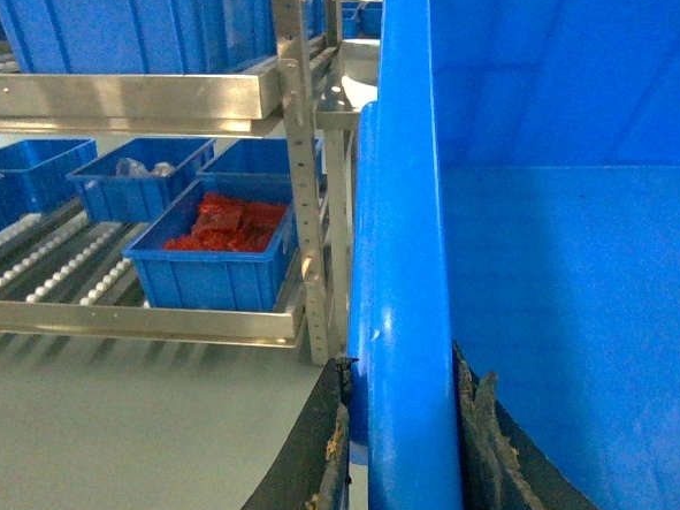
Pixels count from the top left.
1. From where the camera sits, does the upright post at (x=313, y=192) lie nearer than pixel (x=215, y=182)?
yep
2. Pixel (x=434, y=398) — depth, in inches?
Maybe 3.3 in.
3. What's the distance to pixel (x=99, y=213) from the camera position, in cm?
154.6 cm or so.
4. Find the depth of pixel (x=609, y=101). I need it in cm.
Roughly 25.9 cm from the viewpoint.
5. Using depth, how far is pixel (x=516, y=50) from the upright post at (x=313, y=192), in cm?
It's about 78.8 cm.
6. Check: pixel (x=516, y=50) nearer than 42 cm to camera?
yep
